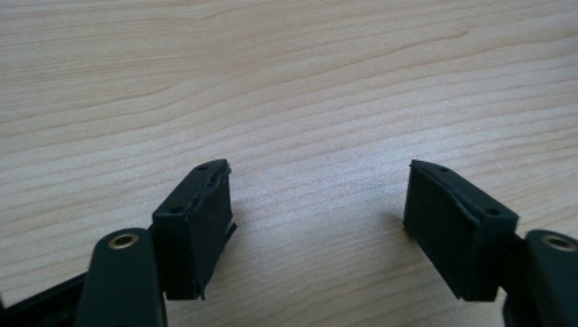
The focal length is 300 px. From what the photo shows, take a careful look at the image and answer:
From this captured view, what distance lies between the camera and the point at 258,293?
96mm

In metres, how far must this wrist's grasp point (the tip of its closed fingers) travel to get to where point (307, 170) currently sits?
0.008

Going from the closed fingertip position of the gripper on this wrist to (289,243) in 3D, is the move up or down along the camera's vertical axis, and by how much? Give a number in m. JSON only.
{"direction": "down", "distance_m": 0.021}

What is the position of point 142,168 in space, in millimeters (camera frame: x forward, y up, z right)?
(119, -2, -59)

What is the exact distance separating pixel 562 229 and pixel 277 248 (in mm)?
104

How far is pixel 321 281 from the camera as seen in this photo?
0.323 ft

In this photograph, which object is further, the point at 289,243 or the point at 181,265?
the point at 289,243

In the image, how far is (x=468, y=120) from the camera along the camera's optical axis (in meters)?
0.132

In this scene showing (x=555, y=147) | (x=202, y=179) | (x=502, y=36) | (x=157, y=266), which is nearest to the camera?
(x=157, y=266)

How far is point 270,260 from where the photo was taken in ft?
0.334

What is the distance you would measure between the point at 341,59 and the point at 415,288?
0.110 meters

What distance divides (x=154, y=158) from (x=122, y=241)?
0.217 ft

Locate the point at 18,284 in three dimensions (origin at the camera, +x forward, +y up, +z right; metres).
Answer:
(0.097, -0.040, -0.090)

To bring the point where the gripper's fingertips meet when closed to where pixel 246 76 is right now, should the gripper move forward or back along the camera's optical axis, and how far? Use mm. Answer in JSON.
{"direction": "forward", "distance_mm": 30}

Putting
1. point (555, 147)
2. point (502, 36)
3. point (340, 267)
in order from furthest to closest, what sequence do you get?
point (502, 36)
point (555, 147)
point (340, 267)

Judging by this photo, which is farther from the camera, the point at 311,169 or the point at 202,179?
the point at 311,169

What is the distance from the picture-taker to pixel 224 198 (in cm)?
8.6

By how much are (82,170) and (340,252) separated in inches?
4.17

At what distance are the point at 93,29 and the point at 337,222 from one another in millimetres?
166

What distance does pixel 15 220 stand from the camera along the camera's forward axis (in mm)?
108

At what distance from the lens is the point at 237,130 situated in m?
0.128

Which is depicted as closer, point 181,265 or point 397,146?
point 181,265

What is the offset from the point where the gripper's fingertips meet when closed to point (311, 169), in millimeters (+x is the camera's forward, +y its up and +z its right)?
(6, 5, -1)

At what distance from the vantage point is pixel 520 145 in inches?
4.94

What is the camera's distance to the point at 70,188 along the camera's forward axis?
0.114 metres

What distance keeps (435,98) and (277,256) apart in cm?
10.2

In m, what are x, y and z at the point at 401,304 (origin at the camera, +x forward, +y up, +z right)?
(0.095, -0.045, 0.036)
